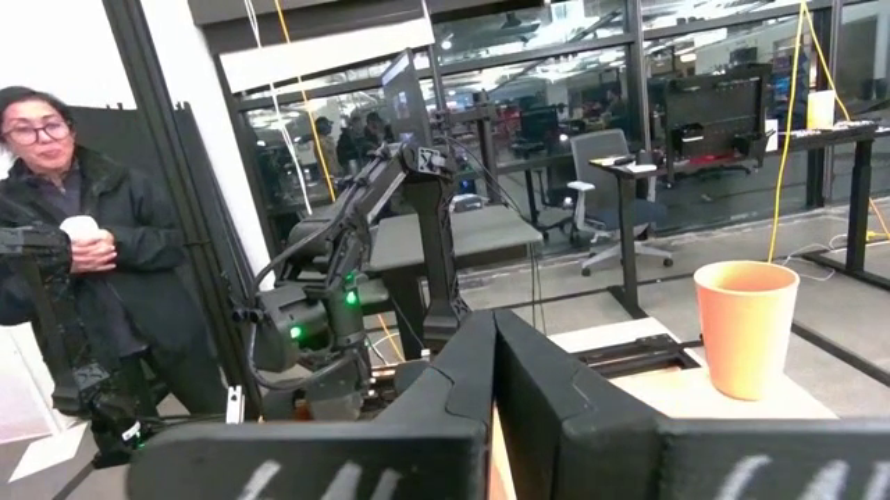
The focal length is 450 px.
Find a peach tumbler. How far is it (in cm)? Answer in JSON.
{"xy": [753, 327], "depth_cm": 42.1}
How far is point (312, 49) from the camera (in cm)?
340.6
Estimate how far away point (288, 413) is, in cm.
49.2
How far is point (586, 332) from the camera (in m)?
0.95
